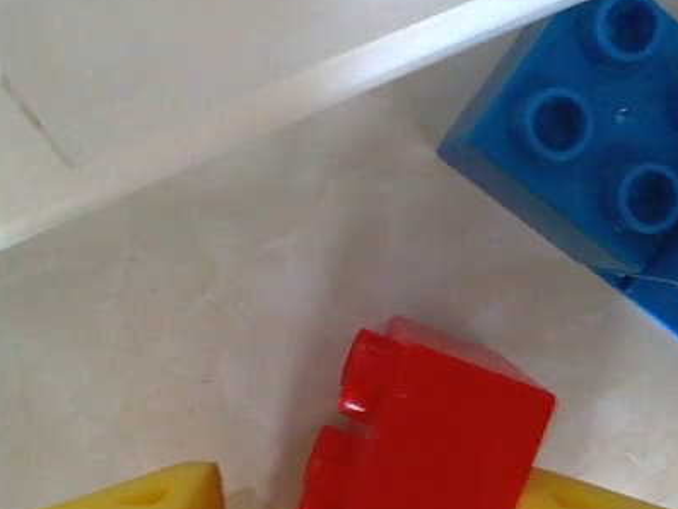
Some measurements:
**Estimate the camera's range to the point at x=134, y=161. Report lengths in centimeters. Use a full sentence.**
The distance from the camera to the point at x=134, y=161 is 7.3 centimeters.

**Give the depth of the red brick at pixel x=400, y=487 relative to the camera. Report lengths in centimeters. Use a full sentence.**
The distance between the camera and the red brick at pixel x=400, y=487 comes out to 7.8 centimeters.

**For this image, determine the depth of the point at x=562, y=41. Report lengths in centimeters. Use a full sentence.**
In this image, the depth of the point at x=562, y=41 is roughly 8.8 centimeters.

